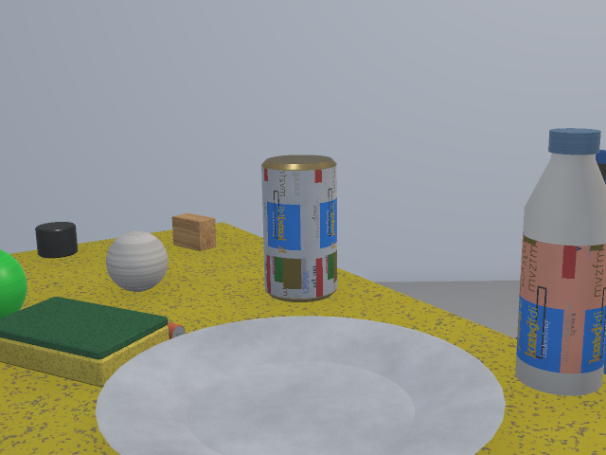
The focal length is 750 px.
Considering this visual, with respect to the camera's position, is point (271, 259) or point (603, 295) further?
point (271, 259)

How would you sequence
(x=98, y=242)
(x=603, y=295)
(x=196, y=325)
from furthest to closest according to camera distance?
(x=98, y=242) > (x=196, y=325) > (x=603, y=295)

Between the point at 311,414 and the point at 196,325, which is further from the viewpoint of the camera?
the point at 196,325

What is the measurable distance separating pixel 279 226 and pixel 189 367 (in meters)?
0.178

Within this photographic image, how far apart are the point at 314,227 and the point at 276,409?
0.218 metres

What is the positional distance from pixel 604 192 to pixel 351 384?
19.7 centimetres

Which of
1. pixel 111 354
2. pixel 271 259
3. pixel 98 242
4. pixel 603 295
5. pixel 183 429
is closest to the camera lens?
pixel 183 429

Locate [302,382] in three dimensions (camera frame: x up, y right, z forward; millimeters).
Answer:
(-101, 0, 486)

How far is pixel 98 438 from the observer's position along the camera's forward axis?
0.428 metres

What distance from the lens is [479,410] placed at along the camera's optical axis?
0.420 m

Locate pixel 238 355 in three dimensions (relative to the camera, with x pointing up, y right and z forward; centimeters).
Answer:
(-8.9, -4.5, 51.9)

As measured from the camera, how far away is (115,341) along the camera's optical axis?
19.75 inches

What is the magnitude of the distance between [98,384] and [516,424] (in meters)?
0.266

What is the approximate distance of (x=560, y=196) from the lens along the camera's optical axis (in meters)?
0.451

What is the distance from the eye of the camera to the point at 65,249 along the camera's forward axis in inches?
31.90

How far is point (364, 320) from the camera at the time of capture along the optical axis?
0.554 meters

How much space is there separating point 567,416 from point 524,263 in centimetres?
9.7

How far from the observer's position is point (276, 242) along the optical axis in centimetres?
64.3

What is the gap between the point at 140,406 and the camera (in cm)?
43.9

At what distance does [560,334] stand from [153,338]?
0.276 meters

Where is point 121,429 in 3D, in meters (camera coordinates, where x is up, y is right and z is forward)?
(-0.110, -0.098, 0.404)

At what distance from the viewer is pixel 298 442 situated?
41.2 centimetres

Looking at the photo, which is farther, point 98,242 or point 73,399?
point 98,242
